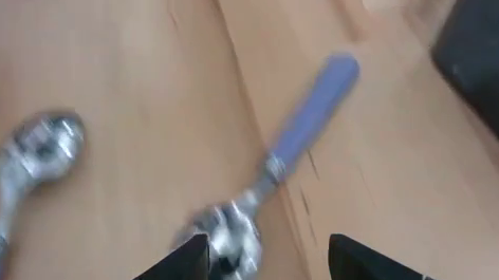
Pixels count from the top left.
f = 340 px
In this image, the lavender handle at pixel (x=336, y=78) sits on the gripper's right.
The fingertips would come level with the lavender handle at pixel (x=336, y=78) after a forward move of 10.2 centimetres.
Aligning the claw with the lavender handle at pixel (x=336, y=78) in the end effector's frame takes 4.2 centimetres right and 4.6 centimetres up.
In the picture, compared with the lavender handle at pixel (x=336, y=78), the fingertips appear lower.
